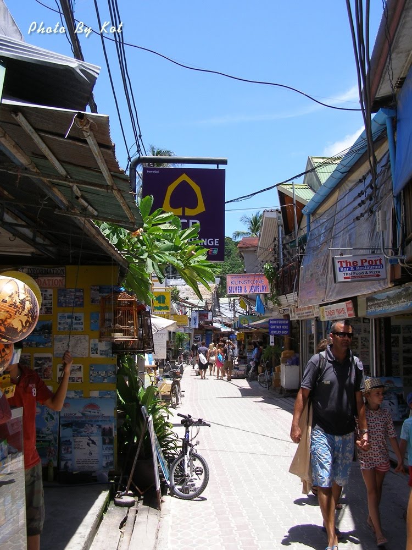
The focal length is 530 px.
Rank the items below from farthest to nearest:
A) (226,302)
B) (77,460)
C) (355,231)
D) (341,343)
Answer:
(226,302)
(355,231)
(77,460)
(341,343)

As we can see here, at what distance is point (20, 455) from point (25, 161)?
1795 millimetres

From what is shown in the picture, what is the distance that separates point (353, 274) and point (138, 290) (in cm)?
372

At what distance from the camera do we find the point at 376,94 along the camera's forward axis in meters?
7.69

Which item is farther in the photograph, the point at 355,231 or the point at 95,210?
the point at 355,231

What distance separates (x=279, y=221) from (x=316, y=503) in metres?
15.4

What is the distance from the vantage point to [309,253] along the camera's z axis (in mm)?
15875

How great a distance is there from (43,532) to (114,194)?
3100mm

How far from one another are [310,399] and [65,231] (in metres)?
3.00

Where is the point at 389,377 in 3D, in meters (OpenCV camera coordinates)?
(3.11, 1.73, 9.01)

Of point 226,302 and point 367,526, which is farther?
point 226,302

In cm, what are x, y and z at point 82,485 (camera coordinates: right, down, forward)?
(-138, 235, 595)

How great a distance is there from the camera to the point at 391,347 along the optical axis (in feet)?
33.2

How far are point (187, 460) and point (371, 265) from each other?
13.7 feet

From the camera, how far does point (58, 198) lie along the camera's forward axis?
393 centimetres

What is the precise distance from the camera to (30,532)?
378cm

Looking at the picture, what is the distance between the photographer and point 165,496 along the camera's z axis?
21.7 ft

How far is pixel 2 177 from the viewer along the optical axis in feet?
13.3

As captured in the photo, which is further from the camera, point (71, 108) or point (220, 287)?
point (220, 287)

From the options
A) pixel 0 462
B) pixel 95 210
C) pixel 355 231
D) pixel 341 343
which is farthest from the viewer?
pixel 355 231

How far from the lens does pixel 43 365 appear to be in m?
6.24

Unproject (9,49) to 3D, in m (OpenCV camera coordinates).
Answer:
(-1.06, -1.22, 2.87)

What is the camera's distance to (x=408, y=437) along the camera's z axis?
4797mm
